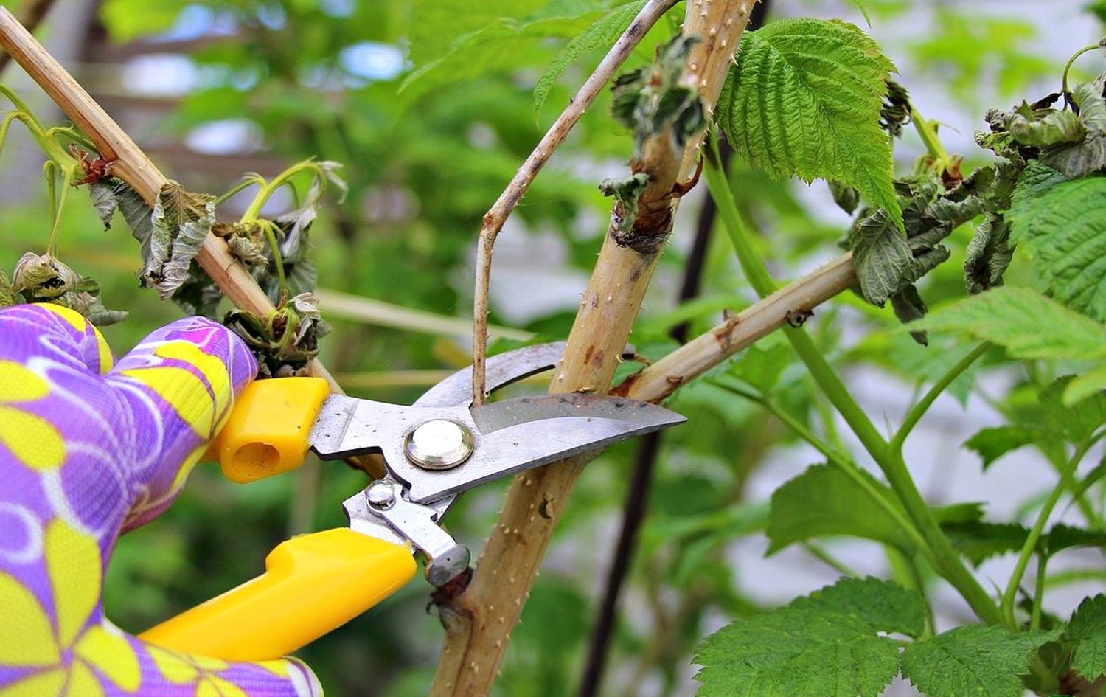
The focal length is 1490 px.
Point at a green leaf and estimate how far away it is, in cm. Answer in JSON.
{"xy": [813, 105], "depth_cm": 37.4}
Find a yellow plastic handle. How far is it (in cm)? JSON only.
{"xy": [292, 599], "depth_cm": 33.8}
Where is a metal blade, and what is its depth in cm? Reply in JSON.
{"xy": [490, 434], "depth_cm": 37.2}
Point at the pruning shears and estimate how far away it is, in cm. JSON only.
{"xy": [388, 502], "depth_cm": 36.3}
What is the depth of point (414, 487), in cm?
36.3
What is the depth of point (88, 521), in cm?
31.5
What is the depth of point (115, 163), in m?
0.367
